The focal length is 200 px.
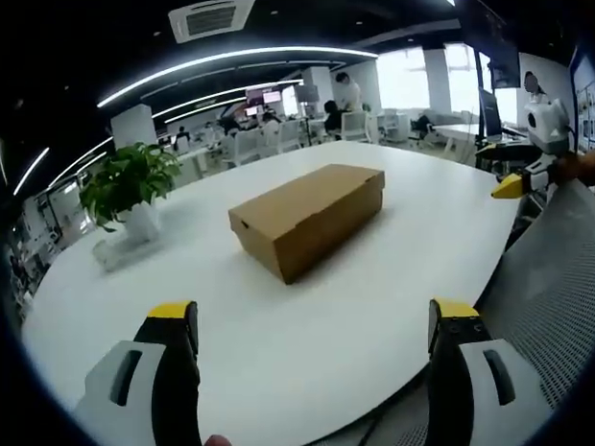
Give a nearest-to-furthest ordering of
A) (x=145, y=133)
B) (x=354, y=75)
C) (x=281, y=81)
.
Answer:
(x=145, y=133), (x=354, y=75), (x=281, y=81)

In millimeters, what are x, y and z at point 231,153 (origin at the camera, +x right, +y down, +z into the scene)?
(-912, -938, 2586)

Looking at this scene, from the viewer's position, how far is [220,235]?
48.0cm

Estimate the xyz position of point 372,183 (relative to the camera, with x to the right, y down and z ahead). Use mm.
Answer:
(151, -79, 386)

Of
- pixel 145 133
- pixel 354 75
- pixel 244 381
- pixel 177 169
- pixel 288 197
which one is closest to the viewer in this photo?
pixel 244 381

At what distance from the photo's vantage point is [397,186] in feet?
1.763

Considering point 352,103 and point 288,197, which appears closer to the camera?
point 288,197

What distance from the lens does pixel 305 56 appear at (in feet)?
14.389

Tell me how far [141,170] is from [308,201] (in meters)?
0.505

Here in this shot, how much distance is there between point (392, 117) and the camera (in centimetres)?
392.1

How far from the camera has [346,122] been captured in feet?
9.521

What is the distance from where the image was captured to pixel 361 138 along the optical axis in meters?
3.094

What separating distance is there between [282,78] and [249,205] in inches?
299.78

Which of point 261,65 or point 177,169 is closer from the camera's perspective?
point 177,169

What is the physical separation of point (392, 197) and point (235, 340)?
1.558ft

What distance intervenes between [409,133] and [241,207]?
16.292 feet

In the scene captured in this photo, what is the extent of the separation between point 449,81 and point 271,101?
4211 mm

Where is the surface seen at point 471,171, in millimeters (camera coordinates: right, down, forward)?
(662, -194, 546)

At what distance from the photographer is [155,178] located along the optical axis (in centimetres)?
49.8

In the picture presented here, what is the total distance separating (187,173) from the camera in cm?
279.7

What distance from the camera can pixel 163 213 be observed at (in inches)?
28.35

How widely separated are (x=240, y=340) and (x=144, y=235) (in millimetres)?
509

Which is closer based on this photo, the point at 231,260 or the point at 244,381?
the point at 244,381
